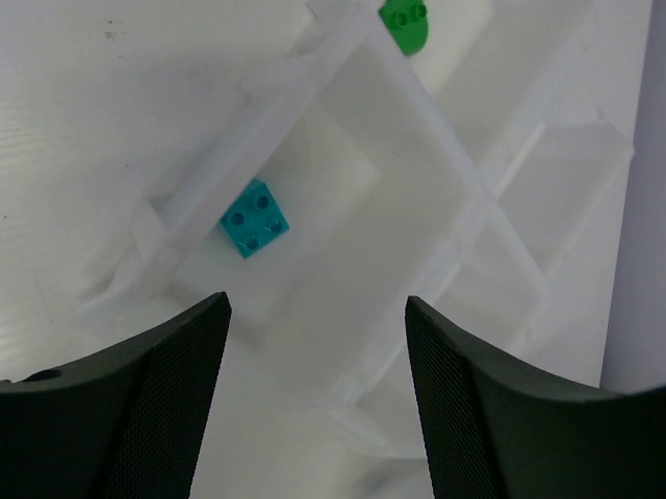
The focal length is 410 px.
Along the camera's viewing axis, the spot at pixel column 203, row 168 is 21cm out.
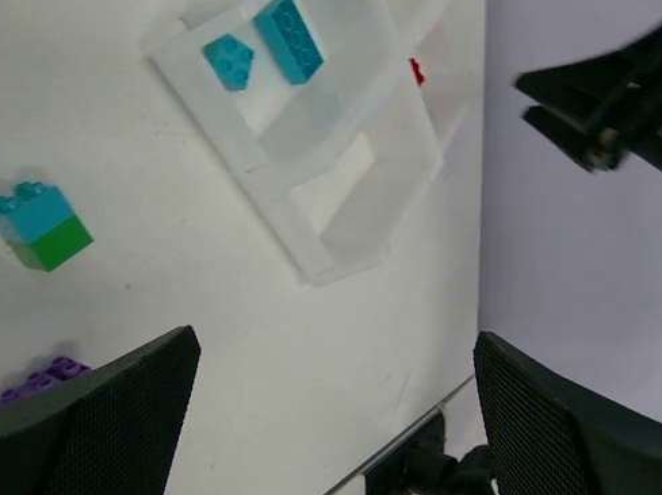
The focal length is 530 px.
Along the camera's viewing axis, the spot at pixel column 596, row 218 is 76cm out.
